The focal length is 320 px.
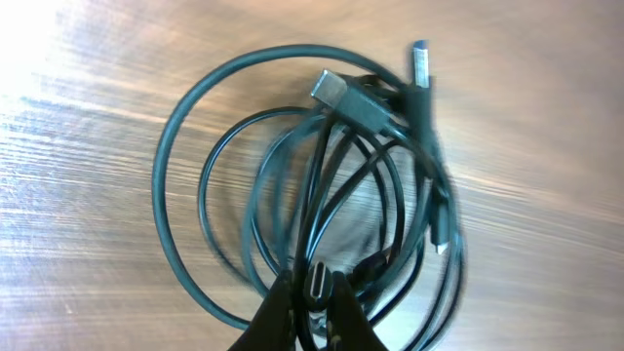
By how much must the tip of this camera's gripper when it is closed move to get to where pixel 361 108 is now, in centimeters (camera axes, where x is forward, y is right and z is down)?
(2.3, 1.9, -5.9)

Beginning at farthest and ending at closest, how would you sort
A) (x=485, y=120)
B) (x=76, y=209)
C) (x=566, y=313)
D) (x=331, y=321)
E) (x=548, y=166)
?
(x=566, y=313) > (x=548, y=166) > (x=485, y=120) > (x=76, y=209) > (x=331, y=321)

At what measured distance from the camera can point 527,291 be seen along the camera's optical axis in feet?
0.946

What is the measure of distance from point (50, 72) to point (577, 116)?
0.355 m

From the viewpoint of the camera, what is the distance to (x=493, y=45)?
0.687 feet

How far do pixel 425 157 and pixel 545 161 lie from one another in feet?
0.632

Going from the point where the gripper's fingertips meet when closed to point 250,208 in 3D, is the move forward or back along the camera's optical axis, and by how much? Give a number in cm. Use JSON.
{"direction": "forward", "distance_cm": 6.1}

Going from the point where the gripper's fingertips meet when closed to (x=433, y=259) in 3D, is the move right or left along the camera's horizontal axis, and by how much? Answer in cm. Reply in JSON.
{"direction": "right", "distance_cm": 8.8}

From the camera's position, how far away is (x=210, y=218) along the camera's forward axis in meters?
0.157

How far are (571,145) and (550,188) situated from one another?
0.041 meters

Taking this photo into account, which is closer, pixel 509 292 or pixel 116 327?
pixel 116 327

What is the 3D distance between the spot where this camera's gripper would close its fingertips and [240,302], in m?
0.094

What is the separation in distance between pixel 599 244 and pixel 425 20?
1.035 feet

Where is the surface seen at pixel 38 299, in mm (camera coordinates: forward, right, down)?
(135, -118, 53)

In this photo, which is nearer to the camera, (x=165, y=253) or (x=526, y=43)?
(x=165, y=253)

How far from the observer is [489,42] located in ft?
0.681

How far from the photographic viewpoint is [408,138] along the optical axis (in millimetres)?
130

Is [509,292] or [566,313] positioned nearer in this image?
[509,292]

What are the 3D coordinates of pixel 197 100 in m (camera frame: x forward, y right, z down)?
(0.142, -0.052, -0.034)

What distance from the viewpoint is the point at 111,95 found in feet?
0.427

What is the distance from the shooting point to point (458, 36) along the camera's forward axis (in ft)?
0.644

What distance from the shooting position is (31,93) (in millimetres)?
120

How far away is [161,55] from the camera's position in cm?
13.4

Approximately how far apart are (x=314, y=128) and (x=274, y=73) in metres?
0.033

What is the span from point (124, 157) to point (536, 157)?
28.8cm

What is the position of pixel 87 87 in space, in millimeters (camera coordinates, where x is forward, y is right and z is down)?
(126, -91, -36)

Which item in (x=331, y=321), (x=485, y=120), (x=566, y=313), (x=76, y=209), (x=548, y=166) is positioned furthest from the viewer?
(x=566, y=313)
